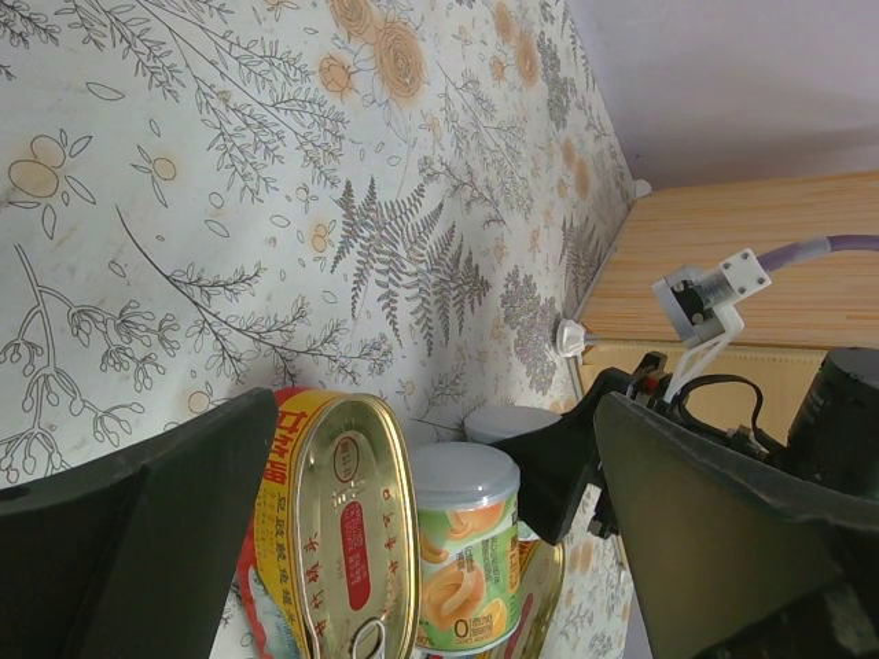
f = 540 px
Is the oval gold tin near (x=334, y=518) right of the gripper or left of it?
My answer: left.
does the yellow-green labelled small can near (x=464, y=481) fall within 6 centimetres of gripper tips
no
